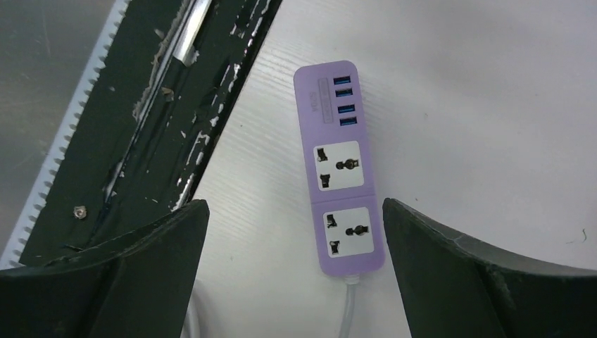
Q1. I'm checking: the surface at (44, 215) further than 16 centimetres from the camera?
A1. yes

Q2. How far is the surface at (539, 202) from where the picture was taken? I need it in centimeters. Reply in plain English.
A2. That's 24.6 centimetres.

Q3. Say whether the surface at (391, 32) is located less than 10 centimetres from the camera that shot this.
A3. no

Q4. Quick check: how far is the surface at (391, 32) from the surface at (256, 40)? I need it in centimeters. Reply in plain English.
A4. Approximately 11.4 centimetres.

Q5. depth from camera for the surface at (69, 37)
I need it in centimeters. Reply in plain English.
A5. 26.5 centimetres or so.

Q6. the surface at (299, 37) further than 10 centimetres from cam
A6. yes

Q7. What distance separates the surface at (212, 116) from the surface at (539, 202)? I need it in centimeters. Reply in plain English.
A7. Roughly 28.1 centimetres.

